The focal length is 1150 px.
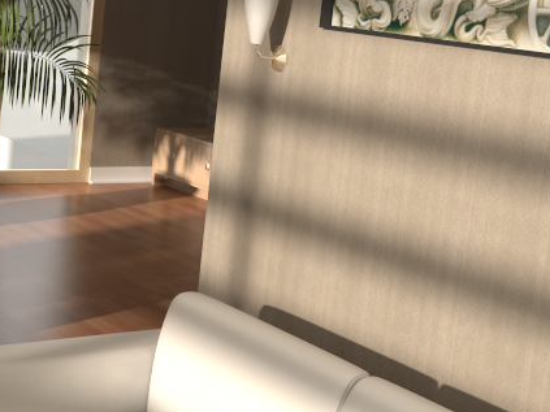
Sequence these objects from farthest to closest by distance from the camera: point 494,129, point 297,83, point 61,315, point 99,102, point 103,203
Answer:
point 99,102 → point 103,203 → point 61,315 → point 297,83 → point 494,129

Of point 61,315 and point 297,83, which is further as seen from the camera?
point 61,315

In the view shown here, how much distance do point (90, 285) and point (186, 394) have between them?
2.96 metres

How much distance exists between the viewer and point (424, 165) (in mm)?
3100

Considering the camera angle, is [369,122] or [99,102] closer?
[369,122]

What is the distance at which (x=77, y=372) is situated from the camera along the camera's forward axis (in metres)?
3.10

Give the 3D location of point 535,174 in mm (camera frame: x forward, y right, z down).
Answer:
(2830, 618, -78)

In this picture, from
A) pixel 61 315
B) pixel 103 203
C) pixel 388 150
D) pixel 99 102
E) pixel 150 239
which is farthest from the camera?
pixel 99 102

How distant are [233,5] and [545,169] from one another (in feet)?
4.31

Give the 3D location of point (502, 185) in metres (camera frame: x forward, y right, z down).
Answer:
(2.91, 0.56, -0.05)

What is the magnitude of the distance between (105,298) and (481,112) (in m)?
3.22

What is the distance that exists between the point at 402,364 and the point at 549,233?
2.00ft

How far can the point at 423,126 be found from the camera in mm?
3097

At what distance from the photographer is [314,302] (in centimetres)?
346

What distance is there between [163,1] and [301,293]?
5818mm

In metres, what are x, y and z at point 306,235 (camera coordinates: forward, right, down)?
(3.47, 0.09, 0.09)

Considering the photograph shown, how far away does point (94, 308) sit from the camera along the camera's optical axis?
558 centimetres

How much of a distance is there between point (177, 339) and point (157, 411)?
0.20 meters

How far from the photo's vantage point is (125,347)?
10.6ft

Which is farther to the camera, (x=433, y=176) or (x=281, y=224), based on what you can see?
(x=281, y=224)

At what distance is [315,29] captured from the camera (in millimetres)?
3409

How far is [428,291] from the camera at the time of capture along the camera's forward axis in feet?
10.2

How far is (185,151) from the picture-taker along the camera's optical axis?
871 centimetres
